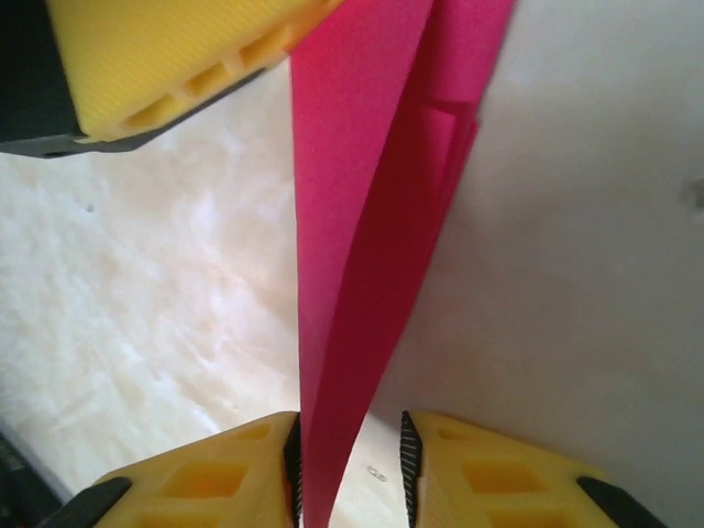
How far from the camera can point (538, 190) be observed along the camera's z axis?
0.068 meters

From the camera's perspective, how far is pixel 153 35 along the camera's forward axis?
0.068 metres

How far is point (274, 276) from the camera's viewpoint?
10.9cm

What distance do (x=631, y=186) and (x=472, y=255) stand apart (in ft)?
0.086

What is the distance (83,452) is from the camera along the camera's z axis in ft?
0.743

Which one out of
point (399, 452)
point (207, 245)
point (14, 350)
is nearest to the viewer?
point (399, 452)

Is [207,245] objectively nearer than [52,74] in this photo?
No

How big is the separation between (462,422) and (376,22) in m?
0.075

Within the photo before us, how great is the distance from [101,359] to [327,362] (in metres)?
0.140

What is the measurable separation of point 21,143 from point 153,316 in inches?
3.46

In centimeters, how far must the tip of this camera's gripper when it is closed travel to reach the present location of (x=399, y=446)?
1.2

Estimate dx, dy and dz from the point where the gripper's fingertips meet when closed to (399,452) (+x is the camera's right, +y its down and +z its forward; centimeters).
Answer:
(1.0, 0.6, 0.4)

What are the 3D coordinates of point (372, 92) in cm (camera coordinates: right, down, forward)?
(0.4, -3.1, 7.7)

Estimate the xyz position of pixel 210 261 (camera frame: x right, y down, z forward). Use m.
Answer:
(-0.040, -0.002, 0.123)

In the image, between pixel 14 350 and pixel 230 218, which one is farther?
pixel 14 350

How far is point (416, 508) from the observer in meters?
0.081

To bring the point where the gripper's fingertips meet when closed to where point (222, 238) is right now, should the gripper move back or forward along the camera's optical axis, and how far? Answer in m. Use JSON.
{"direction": "forward", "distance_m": 0.024}

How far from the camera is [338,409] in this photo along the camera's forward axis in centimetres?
9.2

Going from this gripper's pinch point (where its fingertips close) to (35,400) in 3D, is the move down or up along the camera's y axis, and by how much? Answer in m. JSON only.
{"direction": "down", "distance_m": 0.044}

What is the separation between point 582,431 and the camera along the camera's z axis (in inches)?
2.85

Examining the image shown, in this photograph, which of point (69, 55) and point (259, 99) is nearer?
point (69, 55)

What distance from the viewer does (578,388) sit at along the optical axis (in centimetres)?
7.1

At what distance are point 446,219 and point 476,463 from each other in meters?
0.042

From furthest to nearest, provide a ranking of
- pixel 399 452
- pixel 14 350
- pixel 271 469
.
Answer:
pixel 14 350 > pixel 399 452 > pixel 271 469

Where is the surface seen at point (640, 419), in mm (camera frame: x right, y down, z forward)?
(45, 24, 67)

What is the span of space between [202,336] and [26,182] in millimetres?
129

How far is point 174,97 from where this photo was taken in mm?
78
